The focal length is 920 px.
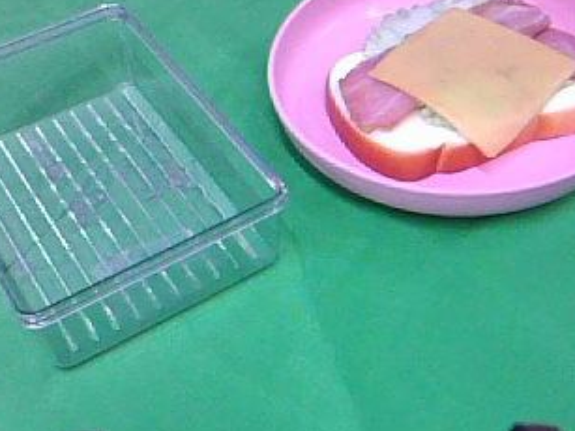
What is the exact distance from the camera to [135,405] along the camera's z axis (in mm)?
414

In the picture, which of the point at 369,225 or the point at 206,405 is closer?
the point at 206,405

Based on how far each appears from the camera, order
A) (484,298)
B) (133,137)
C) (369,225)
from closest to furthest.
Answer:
(484,298) < (369,225) < (133,137)

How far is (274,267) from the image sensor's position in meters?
0.464

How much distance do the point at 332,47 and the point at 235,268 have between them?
17.8 cm

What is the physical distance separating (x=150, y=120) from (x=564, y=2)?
0.839 ft

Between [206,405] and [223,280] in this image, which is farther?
[223,280]

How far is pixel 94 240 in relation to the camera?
0.483 m

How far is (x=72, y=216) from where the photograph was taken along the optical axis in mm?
496

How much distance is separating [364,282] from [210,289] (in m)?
0.076

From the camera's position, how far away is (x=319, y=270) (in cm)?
46.1

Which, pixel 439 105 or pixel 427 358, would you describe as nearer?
pixel 427 358

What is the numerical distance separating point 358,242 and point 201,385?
0.368 ft

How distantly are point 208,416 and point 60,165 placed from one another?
0.619ft

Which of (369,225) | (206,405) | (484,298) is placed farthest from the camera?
(369,225)

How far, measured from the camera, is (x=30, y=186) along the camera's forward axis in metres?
0.513

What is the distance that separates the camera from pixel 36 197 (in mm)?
507

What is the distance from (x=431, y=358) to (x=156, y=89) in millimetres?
230

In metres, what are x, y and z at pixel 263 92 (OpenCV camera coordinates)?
(-0.015, -0.073, 0.556)

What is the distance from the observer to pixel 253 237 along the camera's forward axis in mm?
444

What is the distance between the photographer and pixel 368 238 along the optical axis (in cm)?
47.4

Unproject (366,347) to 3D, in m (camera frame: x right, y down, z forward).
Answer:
(0.037, 0.062, 0.428)

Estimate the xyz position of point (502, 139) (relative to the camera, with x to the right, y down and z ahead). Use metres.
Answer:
(0.115, -0.040, 0.492)
